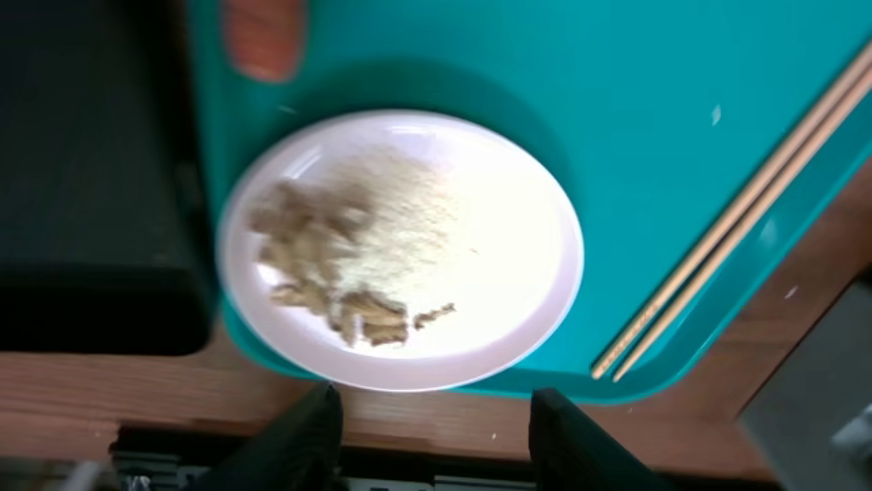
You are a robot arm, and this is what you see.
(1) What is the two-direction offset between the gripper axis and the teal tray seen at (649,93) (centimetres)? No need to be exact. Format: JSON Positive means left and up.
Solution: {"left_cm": -10, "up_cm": 5}
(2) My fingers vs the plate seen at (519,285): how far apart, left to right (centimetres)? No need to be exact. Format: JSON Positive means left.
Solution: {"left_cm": -5}
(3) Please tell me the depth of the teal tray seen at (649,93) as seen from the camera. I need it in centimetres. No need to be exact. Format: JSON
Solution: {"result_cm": 20}
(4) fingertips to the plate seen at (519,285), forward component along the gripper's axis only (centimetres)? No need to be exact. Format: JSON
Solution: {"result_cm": 15}
